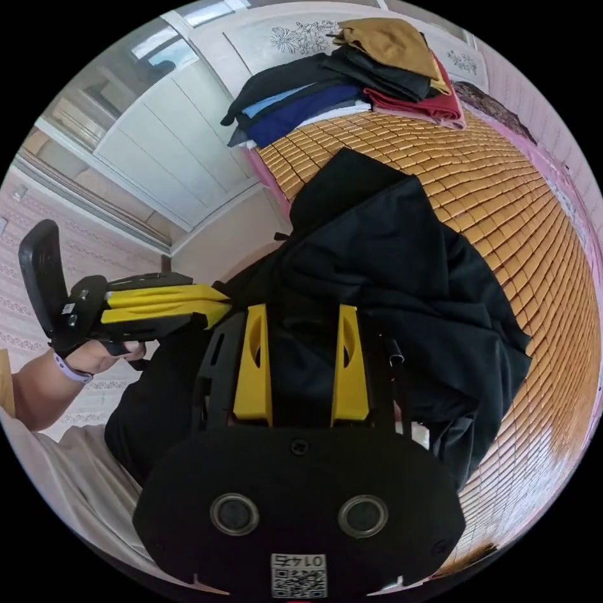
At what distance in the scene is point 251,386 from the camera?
67 mm

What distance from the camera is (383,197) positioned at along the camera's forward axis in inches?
6.29

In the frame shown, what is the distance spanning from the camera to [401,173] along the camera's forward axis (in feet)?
0.609

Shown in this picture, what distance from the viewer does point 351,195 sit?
19.5 centimetres

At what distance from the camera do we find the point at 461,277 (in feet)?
0.429

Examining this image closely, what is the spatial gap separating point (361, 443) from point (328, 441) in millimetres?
10

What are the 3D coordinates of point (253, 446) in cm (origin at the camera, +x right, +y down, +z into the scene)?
(-1.5, 4.3, 4.2)

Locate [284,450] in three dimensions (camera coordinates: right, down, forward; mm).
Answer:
(-5, 43, 42)

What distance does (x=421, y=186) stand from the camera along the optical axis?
0.158 metres

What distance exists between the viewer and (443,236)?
0.138 m

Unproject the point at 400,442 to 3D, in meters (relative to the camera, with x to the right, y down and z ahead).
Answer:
(0.032, 0.044, 0.041)

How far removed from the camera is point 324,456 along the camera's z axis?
1.57 inches

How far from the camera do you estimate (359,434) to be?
0.045 m
